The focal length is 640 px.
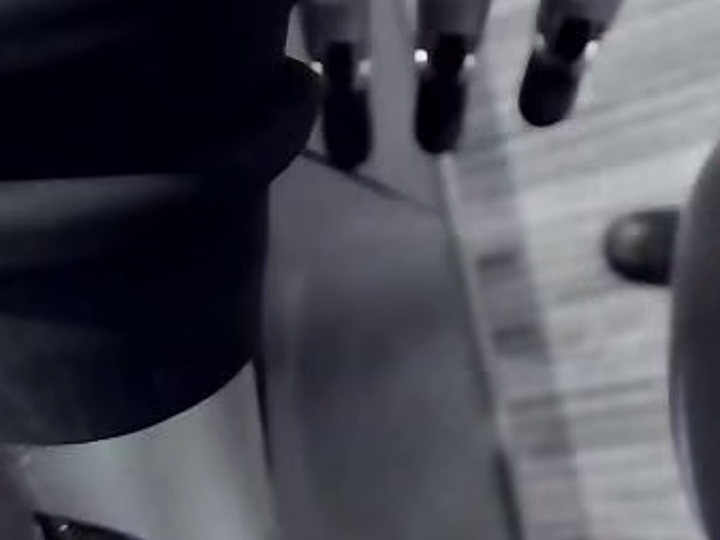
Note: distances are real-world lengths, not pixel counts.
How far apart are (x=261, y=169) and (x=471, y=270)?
1.826 feet

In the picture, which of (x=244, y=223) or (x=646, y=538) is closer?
(x=244, y=223)

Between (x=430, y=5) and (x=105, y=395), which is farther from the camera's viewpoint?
(x=430, y=5)

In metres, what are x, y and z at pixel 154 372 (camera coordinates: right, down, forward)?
(-0.020, 0.010, 0.066)

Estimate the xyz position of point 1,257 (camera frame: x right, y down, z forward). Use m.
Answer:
(-0.028, -0.001, 0.053)

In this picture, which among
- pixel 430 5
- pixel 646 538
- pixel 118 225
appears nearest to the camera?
pixel 118 225

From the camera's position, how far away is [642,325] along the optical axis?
533 millimetres

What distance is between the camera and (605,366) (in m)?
0.549

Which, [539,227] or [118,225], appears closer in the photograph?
[118,225]

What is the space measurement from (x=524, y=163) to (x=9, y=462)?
55.3 centimetres

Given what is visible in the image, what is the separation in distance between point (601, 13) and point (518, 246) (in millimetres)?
458

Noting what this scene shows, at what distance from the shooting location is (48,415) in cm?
6.6

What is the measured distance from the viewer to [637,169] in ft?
1.743

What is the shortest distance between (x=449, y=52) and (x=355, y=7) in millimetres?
33

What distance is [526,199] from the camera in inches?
22.80

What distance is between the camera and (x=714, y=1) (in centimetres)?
49.9

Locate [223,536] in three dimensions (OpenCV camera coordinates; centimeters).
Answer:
(-1.5, 3.1, 7.9)

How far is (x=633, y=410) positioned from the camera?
539 mm

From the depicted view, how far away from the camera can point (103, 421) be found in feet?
0.221

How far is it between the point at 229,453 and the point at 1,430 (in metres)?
0.023

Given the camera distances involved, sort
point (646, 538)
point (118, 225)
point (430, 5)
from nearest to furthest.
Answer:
point (118, 225), point (430, 5), point (646, 538)

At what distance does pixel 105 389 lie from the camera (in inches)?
2.57

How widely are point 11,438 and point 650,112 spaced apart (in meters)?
0.559
